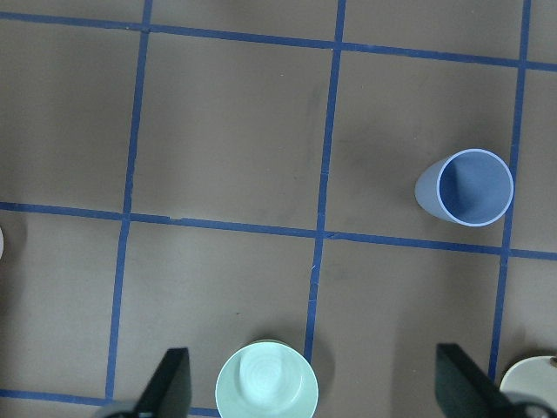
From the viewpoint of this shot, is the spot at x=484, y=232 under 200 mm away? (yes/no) No
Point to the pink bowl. Not in this picture
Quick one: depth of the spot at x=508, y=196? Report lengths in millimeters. 409
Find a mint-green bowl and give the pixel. x=265, y=383
